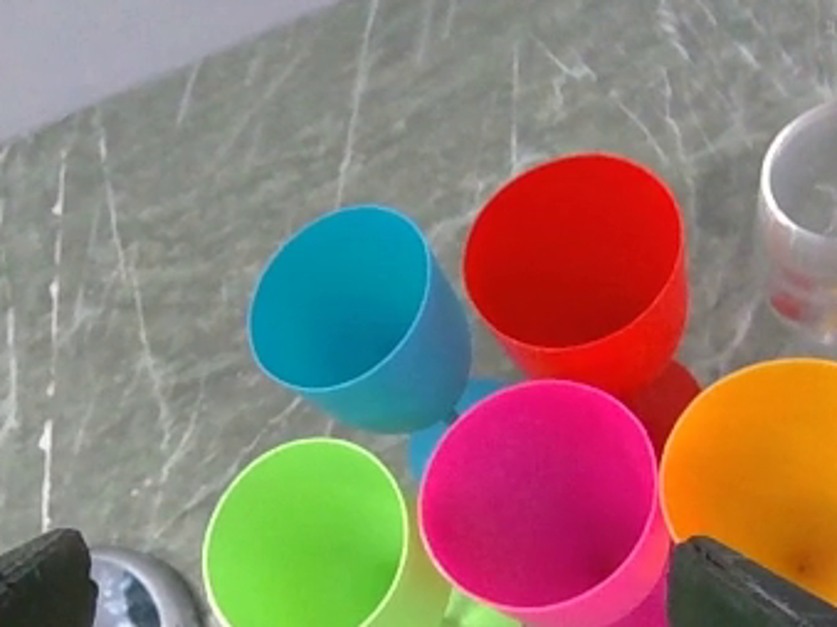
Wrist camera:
Determine the physical width of the blue cup seen at (x=356, y=309). Use inches. Return JSON. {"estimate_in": 3.3}
What's the distance from my viewpoint to the red cup seen at (x=576, y=277) in inches? Return JSON. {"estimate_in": 16.4}
What's the depth of the blue cup seen at (x=356, y=309) in this frame in inches? Return JSON. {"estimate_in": 17.7}
